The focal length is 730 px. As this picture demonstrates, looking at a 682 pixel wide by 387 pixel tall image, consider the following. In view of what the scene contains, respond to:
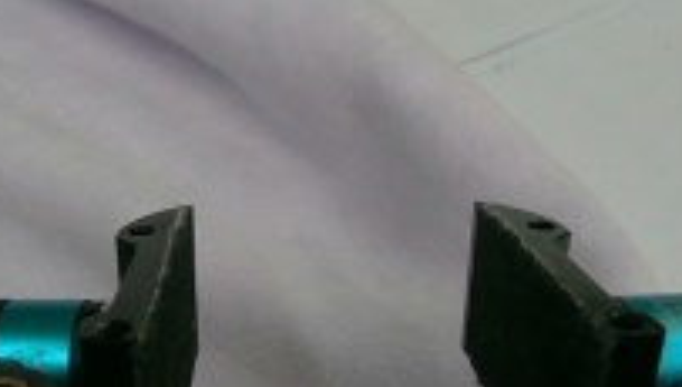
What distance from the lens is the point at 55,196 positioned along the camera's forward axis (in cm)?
17.0

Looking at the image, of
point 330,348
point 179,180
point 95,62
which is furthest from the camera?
point 95,62

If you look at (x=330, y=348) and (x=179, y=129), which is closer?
(x=330, y=348)

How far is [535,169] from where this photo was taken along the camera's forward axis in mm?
166

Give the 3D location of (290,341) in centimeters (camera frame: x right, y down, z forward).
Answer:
(-1.1, 3.1, 15.3)

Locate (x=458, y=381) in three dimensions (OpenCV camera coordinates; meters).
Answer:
(0.024, 0.039, 0.151)

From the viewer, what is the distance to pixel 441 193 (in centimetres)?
16.7

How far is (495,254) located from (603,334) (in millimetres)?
27

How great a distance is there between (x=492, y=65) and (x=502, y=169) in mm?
44

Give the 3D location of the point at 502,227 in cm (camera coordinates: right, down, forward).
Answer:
(2.1, 0.5, 9.9)

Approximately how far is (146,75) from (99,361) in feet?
0.442

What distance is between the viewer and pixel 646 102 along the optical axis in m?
0.196

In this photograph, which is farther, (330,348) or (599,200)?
(599,200)

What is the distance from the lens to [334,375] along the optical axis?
0.150m

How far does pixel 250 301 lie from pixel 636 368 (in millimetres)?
97

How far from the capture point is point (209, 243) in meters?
0.164

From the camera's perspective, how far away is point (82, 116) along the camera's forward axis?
18.4 cm

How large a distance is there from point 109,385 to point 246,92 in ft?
0.413

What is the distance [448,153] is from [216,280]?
59 mm

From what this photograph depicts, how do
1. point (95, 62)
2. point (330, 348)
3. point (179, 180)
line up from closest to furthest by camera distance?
1. point (330, 348)
2. point (179, 180)
3. point (95, 62)

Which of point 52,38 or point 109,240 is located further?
point 52,38

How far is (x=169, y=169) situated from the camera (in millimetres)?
175

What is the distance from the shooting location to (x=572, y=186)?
16.4cm
